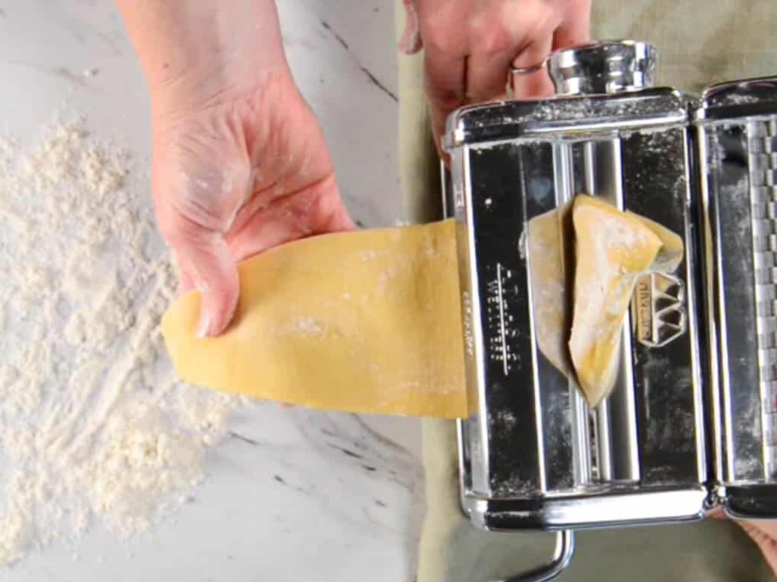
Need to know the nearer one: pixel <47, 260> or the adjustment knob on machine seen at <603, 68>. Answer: The adjustment knob on machine seen at <603, 68>
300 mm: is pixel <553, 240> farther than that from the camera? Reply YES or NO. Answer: YES
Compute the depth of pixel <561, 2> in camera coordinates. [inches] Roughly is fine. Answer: 27 in
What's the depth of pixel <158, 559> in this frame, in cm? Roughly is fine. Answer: 80 cm
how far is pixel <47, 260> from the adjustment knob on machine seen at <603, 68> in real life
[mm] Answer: 360 mm
